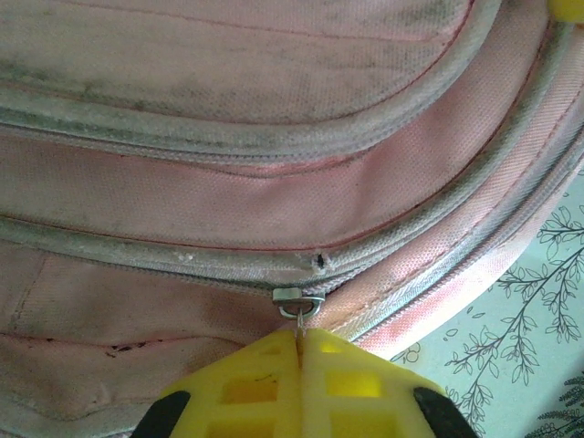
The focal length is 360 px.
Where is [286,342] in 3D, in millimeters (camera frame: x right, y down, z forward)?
(-2, 29, 84)

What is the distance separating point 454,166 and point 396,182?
18mm

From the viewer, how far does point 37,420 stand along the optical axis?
113mm

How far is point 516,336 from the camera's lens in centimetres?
15.5

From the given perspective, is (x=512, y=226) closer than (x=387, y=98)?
No

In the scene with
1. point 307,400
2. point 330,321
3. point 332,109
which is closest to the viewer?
point 307,400

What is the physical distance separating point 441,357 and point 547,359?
47 mm

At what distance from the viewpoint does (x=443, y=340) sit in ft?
0.51

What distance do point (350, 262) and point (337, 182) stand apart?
0.078 feet

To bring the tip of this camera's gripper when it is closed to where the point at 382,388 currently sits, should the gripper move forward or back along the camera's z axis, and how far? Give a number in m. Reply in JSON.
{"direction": "back", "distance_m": 0.027}

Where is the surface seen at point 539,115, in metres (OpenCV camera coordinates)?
(0.073, -0.031, 0.106)

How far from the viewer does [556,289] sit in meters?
0.16

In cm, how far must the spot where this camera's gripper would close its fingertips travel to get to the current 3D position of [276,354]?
1.7

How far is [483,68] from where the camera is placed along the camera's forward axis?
0.331 feet

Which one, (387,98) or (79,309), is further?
(79,309)

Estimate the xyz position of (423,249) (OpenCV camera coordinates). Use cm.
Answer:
(4.0, 0.9, 10.9)

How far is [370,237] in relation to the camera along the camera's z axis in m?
0.10

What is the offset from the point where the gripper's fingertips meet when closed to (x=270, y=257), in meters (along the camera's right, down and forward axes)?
(-0.009, -0.023, 0.008)

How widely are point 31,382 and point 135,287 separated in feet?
0.15

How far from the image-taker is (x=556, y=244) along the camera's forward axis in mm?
159

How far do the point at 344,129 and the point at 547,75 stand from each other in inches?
2.53

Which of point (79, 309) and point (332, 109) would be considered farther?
point (79, 309)

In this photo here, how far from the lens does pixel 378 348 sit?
0.12 m

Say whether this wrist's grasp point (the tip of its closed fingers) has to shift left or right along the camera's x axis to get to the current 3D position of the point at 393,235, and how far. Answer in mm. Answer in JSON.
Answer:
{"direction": "right", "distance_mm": 27}

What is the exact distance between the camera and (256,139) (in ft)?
0.30

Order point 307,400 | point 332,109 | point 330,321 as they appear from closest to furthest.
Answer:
point 307,400 < point 332,109 < point 330,321

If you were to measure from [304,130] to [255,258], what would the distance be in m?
0.04
